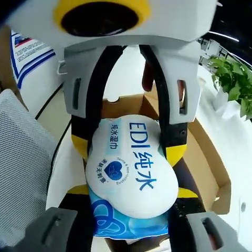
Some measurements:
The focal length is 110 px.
Prompt: What's the camera depth reading for point x=181, y=100? Use a full sentence.
Response: From the viewpoint of this photo, point x=181, y=100 is 7.3 cm away.

Prompt: Which is closest to the camera between point x=118, y=168 and the open cardboard shoe box located at x=202, y=158? Use a full sentence.
Response: Between point x=118, y=168 and the open cardboard shoe box located at x=202, y=158, the one closer to the camera is point x=118, y=168.

Prompt: Please compute the straight-line distance between the open cardboard shoe box located at x=202, y=158 and point x=209, y=182. Use a full sentence.
Response: Going straight from the open cardboard shoe box located at x=202, y=158 to point x=209, y=182 covers 7.8 cm.

Prompt: What depth does the camera see point x=118, y=159 at? Use a full sentence.
Response: The camera is separated from point x=118, y=159 by 8.5 cm.

